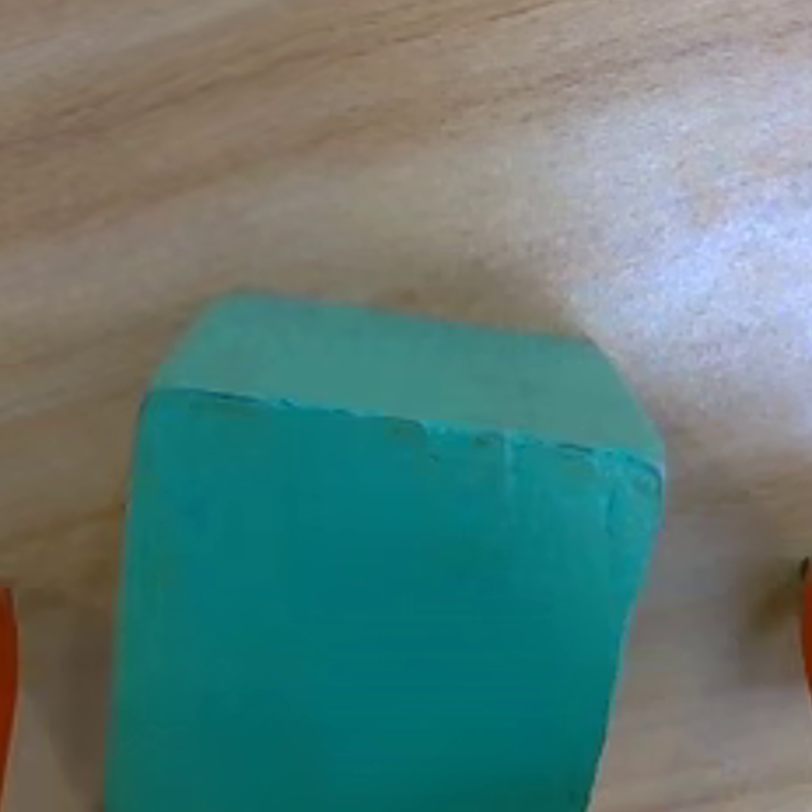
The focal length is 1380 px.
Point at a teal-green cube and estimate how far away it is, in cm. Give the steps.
Position in the image: (372, 596)
Endpoints: (125, 561), (628, 630)
Span in the image = √((628 - 125)² + (630 - 561)²) = 508 px
Real span ≈ 4.0 cm
Distance = focal length · real span / span in the image = 1380 · 4.0 / 508 = 10.9 cm
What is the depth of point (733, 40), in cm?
12.9
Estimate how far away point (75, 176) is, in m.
0.137
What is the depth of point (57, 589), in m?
0.153
